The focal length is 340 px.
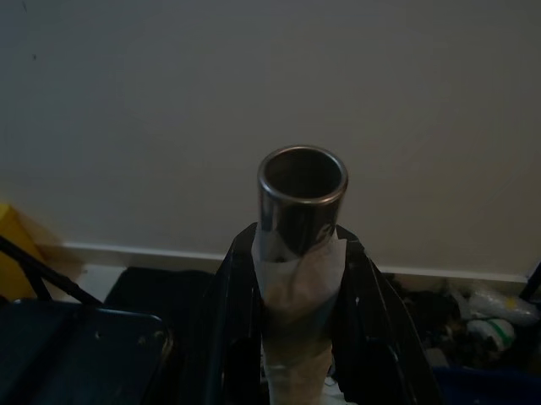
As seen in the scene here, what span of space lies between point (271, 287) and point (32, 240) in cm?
91.5

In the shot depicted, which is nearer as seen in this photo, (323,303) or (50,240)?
(323,303)

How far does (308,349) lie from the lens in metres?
0.080

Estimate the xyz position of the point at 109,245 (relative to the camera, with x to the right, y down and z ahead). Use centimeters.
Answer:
(-36.7, 9.9, 76.4)

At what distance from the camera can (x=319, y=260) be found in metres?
0.067

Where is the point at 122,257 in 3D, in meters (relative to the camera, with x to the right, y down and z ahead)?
(-0.341, 0.127, 0.770)

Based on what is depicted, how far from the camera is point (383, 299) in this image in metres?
0.067

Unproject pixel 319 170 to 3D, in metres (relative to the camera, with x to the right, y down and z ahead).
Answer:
(0.010, -0.006, 0.068)

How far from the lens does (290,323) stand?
2.83 inches

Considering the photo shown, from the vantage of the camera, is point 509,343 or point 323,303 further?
point 509,343

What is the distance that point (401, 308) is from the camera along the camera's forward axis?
6.6 cm

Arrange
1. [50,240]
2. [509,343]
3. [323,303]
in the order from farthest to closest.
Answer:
[50,240] > [509,343] > [323,303]

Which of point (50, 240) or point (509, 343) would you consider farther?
point (50, 240)

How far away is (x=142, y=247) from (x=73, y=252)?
178 mm

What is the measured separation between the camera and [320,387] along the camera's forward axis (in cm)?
10.1

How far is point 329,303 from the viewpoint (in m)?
0.071

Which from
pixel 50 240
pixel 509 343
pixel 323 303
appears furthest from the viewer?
pixel 50 240

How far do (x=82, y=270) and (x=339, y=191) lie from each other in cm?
85.6

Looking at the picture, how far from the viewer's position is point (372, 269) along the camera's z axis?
0.241 ft

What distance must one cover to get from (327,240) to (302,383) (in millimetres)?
50

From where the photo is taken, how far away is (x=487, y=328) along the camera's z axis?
1.920ft

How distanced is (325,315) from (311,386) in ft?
0.119
